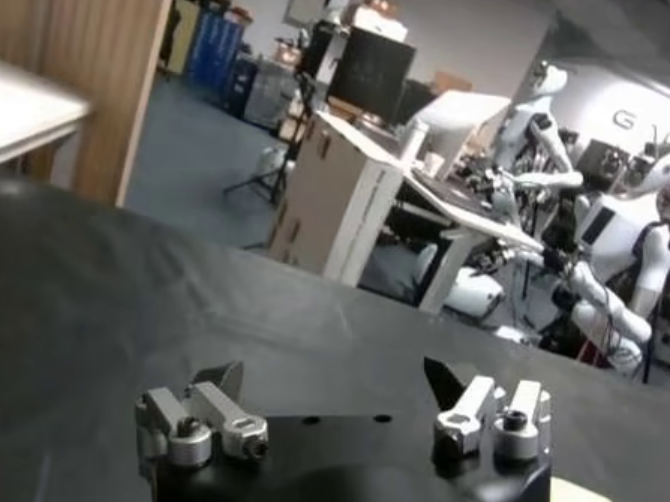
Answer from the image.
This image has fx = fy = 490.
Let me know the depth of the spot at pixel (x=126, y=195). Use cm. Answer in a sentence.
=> The spot at pixel (x=126, y=195) is at a depth of 275 cm.
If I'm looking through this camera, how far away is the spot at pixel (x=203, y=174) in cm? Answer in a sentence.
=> The estimated depth of the spot at pixel (x=203, y=174) from the camera is 364 cm.
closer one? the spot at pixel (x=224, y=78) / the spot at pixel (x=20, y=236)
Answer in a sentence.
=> Comparing how far the spot at pixel (x=224, y=78) and the spot at pixel (x=20, y=236) are from the camera, the nearer is the spot at pixel (x=20, y=236).
